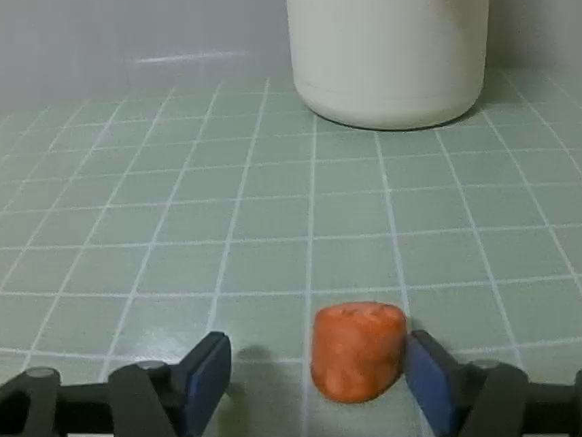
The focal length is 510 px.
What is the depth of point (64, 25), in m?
0.392
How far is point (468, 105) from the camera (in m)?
0.305
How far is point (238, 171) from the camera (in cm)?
27.4
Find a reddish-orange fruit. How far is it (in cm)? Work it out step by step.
Pixel: (359, 340)
Endpoints: (356, 402), (361, 302)
Apparent size = √((361 − 356)² + (402 − 302)²) = 100 px
Physical size ≈ 3.2 cm
Depth = focal length × physical size ÷ apparent size = 510 × 3.2 ÷ 100 = 16.3 cm
